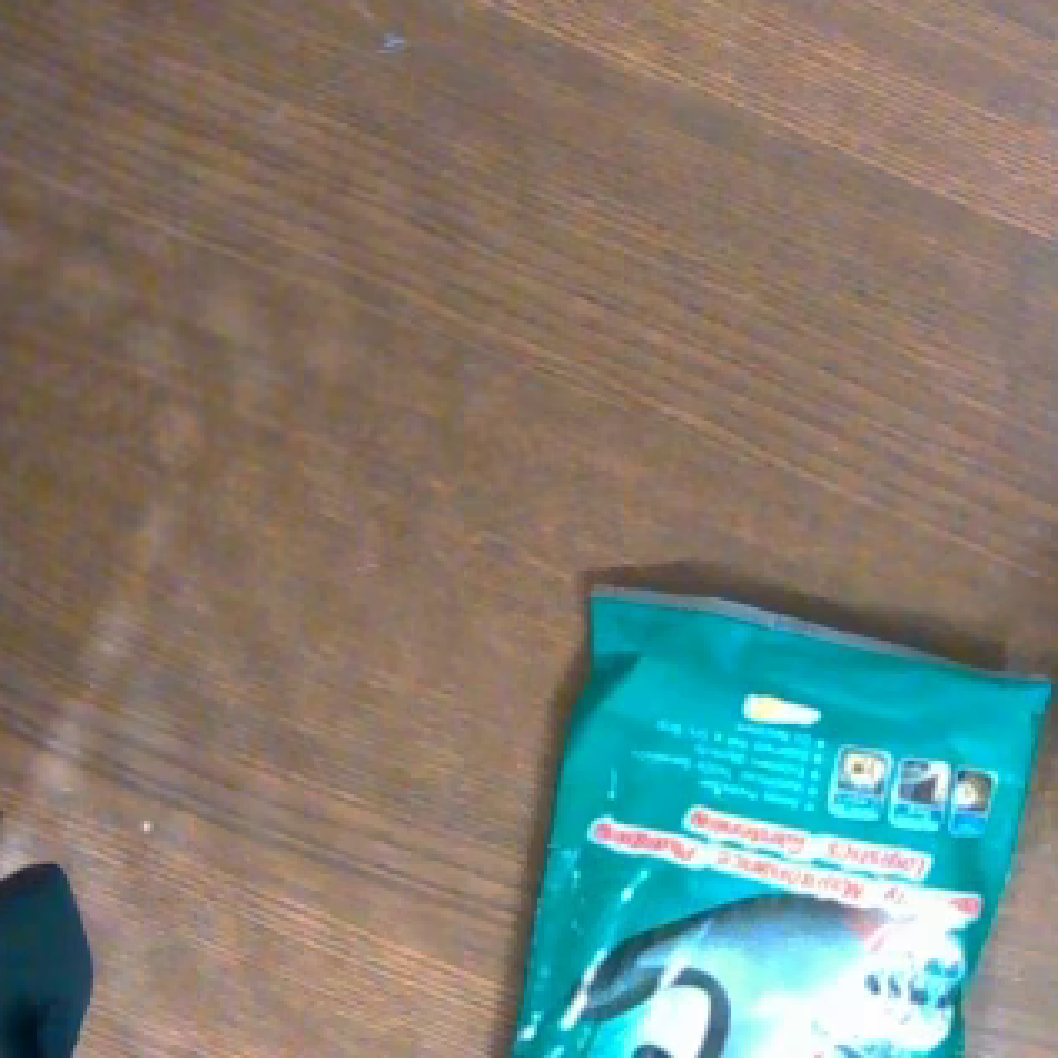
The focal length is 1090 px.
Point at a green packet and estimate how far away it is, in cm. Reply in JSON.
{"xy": [799, 759], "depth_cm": 31.1}
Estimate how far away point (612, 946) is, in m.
0.315
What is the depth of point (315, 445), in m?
0.337
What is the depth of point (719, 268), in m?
0.349
